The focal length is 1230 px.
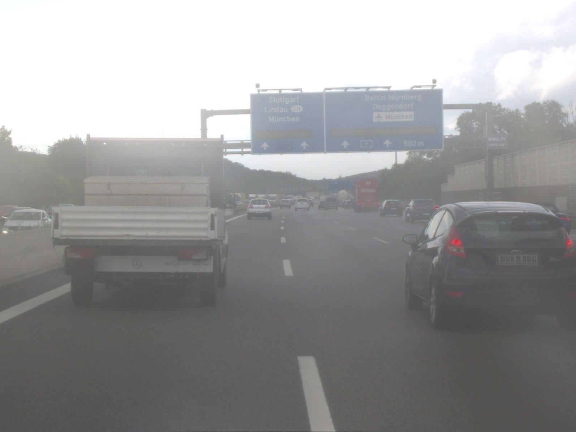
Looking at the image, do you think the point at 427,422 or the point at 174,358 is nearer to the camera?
the point at 427,422

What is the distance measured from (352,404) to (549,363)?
3018 mm

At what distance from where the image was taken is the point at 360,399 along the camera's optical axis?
9460 millimetres

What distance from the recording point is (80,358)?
463 inches

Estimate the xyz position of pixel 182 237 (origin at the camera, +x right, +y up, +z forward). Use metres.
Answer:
(-1.19, -0.24, 13.86)

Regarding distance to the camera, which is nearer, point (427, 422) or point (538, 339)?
point (427, 422)

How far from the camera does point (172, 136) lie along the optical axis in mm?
16549

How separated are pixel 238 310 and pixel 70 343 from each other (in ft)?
13.6

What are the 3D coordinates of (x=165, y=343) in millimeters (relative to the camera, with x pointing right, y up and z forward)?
(-1283, -1324, 12918)

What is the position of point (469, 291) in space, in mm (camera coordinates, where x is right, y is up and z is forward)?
(1779, -732, 12090)

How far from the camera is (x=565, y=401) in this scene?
371 inches

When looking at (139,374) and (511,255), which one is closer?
(139,374)

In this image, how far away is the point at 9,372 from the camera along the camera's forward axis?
10.8m

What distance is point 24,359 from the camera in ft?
38.6

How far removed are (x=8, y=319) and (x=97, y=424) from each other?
7.14m

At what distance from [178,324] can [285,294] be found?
4931 millimetres

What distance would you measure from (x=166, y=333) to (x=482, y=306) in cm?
389

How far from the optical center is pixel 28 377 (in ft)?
34.2

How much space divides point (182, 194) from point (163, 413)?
7.18 m

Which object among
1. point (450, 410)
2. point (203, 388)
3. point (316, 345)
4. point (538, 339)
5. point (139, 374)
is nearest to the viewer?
point (450, 410)

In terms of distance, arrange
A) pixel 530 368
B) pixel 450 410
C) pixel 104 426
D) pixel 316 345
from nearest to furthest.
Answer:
pixel 104 426 → pixel 450 410 → pixel 530 368 → pixel 316 345

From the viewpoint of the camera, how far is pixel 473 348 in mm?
12236

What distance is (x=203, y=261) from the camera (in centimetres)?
1417
